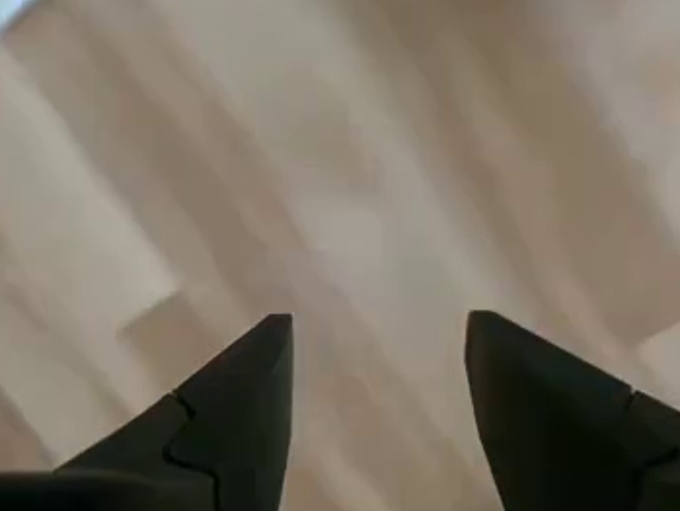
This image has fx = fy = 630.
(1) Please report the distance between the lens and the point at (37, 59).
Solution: Approx. 21.1 cm.
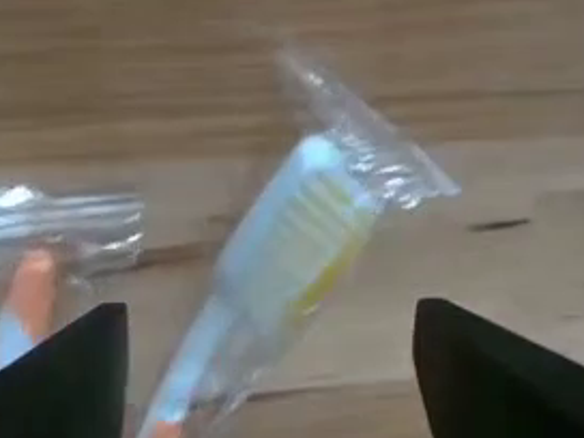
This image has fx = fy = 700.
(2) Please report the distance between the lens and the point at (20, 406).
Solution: Approx. 6.7 cm.
